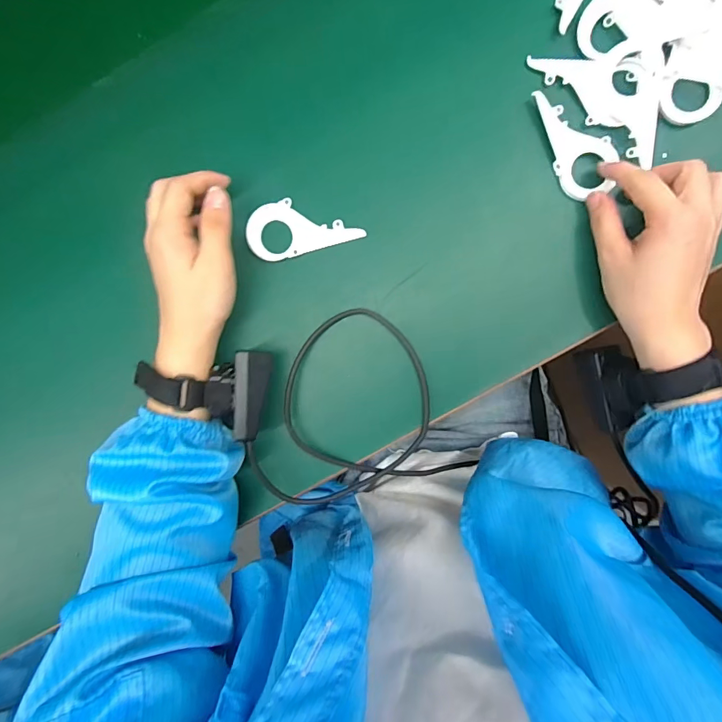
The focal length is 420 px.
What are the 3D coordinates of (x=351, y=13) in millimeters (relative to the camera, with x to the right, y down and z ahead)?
(-8, -286, 347)

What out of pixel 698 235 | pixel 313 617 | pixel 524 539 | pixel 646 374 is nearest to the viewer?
pixel 313 617

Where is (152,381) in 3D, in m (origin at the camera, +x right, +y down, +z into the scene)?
(-0.154, 0.015, 0.312)

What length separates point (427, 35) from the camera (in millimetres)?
339

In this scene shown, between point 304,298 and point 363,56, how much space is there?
0.671 feet

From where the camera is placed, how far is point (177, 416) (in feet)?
1.024

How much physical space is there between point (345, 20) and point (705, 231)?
0.319 metres

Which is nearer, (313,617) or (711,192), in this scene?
(313,617)

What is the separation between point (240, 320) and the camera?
34.7 centimetres

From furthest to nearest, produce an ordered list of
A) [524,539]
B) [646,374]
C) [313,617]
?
[646,374]
[524,539]
[313,617]

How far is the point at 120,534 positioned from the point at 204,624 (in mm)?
88

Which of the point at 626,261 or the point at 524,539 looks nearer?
the point at 524,539

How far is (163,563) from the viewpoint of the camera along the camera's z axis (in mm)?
309

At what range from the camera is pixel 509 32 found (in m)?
0.333

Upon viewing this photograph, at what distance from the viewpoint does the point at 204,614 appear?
0.307 meters

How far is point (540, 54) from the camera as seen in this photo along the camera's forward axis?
1.089 ft

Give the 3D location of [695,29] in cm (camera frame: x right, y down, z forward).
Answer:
(25.0, -24.8, 31.6)

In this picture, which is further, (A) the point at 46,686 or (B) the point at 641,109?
(B) the point at 641,109

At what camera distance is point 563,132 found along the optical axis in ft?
1.086

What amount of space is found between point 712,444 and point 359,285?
0.919 ft

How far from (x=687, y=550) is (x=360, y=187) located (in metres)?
0.383

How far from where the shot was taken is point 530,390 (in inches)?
18.83

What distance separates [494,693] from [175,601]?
0.223 m
